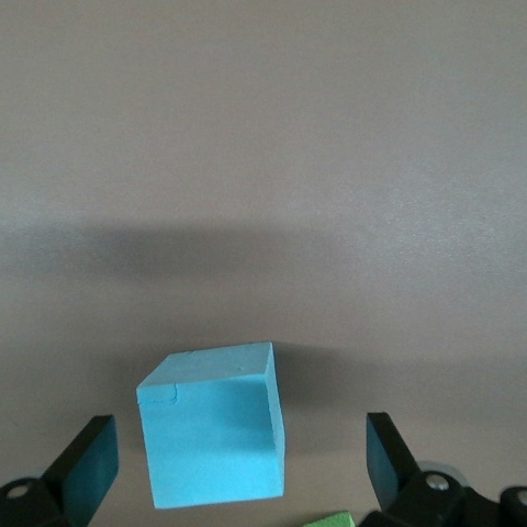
What forward advance puts the fingertips level with the light blue block at <214, 423> (m)? Roughly is fine. Digits only.
0.02

As the gripper's camera sees it, which way, up or down, to aim at the light blue block at <214, 423>?
down

Is the light blue block at <214, 423> leftwards compared to the claw? Write 1 for yes and 0 for no.
1

